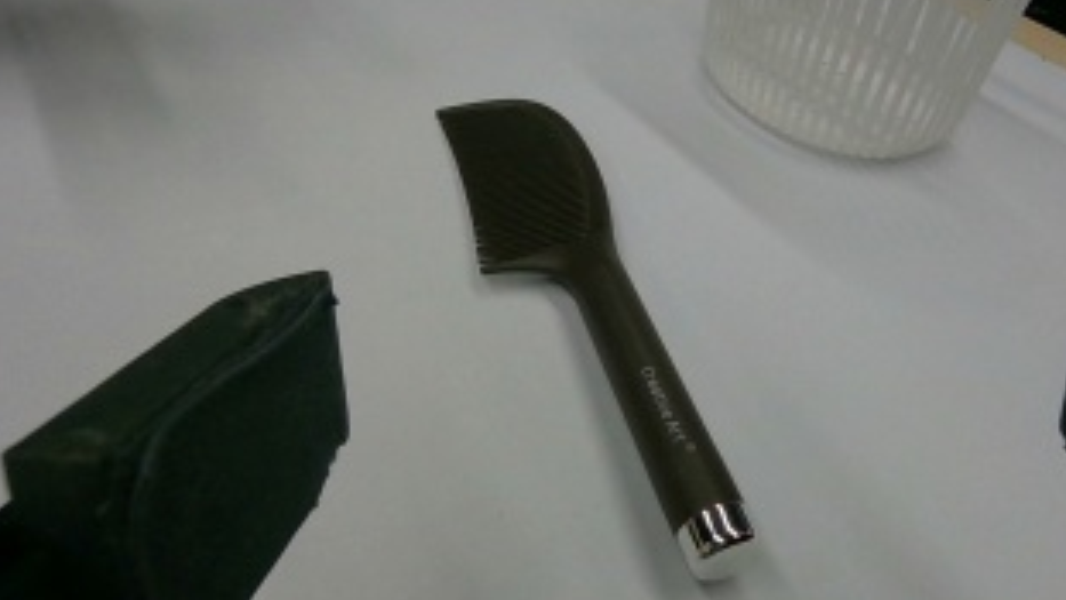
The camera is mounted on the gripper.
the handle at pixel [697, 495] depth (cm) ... 17.4
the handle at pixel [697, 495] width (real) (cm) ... 1.8
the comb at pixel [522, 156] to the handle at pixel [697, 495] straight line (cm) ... 16.1
